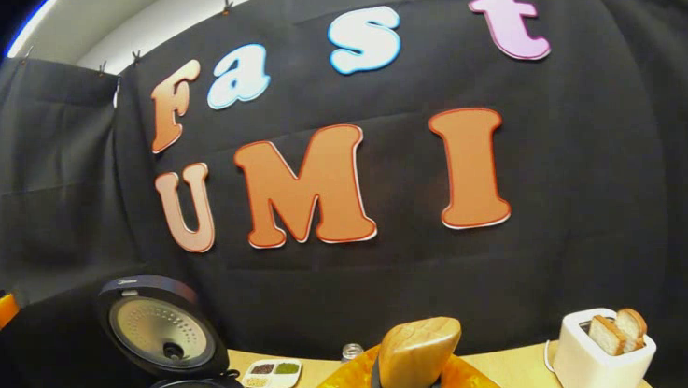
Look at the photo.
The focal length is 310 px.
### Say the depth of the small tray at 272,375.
603 mm

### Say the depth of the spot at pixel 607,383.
200 mm

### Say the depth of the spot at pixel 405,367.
90 mm

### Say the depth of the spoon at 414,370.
90 mm

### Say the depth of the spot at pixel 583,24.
475 mm

